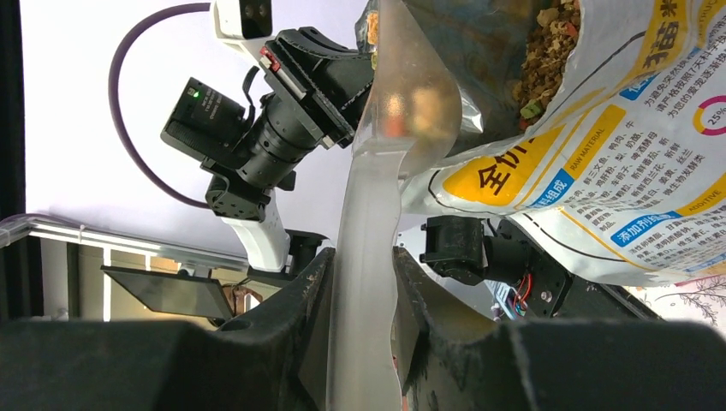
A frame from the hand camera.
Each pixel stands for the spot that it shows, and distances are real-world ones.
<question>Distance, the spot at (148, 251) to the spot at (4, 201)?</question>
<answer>1662 mm</answer>
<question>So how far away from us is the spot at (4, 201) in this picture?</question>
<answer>1799 mm</answer>
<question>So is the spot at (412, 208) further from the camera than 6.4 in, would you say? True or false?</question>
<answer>true</answer>
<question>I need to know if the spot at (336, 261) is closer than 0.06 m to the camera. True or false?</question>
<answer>false</answer>
